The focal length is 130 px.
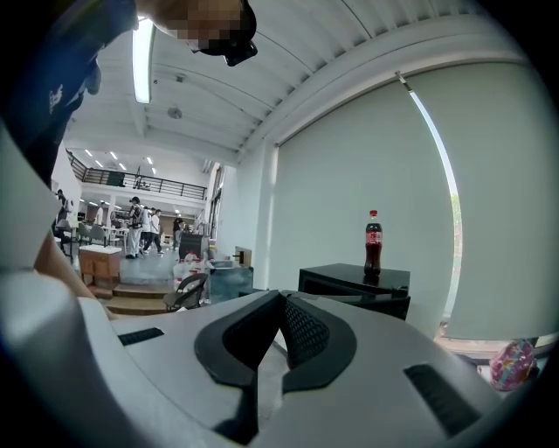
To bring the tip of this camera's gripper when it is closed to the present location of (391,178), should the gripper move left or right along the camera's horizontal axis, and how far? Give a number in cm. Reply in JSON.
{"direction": "right", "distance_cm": 73.7}

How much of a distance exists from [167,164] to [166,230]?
303.5 cm

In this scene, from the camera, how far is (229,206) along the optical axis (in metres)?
2.645

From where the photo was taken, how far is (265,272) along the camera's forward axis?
1616mm

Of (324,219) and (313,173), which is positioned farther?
(313,173)

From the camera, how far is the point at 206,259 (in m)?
2.517

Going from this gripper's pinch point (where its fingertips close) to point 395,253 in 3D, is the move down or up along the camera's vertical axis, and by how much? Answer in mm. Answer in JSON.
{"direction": "down", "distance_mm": 110}

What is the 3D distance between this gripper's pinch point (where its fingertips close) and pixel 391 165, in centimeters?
105.8

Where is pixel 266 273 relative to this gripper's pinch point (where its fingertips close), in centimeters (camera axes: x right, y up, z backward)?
(-17.6, -54.4, -152.3)

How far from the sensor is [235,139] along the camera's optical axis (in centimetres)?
208.6

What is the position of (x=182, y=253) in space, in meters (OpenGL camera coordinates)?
(-1.851, -0.498, -2.110)

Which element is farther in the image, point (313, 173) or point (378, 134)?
point (313, 173)

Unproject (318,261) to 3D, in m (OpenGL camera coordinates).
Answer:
(0.321, -0.299, -1.100)

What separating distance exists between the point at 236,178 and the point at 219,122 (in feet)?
3.635

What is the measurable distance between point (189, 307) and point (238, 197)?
1.814m

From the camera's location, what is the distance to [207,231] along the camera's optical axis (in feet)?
16.578

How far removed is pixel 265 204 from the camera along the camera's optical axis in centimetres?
167.1

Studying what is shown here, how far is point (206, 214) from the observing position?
5149mm

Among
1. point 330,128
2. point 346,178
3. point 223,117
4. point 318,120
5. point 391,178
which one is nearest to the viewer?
point 391,178

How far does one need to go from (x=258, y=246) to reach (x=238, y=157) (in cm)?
196.1

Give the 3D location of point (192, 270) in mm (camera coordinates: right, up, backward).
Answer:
(-1315, -656, -1697)

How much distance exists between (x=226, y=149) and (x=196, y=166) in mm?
4341

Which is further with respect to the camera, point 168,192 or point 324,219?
point 168,192

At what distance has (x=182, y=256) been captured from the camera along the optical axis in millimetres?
2114

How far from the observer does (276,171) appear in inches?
68.96

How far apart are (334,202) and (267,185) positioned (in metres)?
0.976

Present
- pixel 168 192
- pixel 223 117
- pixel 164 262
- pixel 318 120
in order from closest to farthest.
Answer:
pixel 318 120, pixel 223 117, pixel 164 262, pixel 168 192
